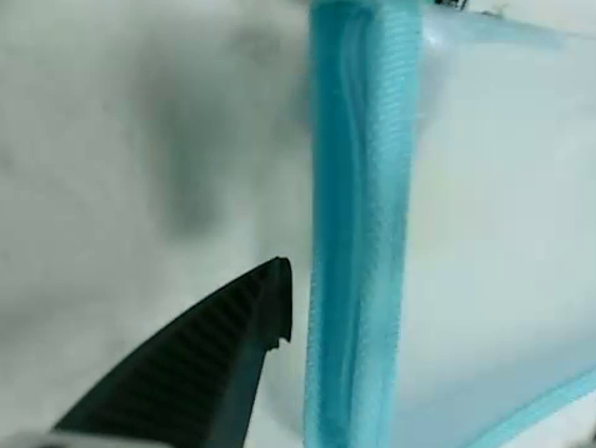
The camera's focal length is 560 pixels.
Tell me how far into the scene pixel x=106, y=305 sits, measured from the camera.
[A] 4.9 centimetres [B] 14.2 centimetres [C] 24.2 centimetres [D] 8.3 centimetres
[B]
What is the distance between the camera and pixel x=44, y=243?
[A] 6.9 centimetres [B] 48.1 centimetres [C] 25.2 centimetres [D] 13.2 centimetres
[D]
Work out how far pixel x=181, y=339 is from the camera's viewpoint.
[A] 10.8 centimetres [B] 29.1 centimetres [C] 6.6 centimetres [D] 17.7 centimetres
[A]
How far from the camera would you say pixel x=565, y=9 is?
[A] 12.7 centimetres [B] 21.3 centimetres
[B]
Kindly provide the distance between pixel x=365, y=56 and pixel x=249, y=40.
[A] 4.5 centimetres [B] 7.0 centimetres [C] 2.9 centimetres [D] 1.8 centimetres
[A]
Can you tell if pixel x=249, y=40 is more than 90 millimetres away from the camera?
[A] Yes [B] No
[A]
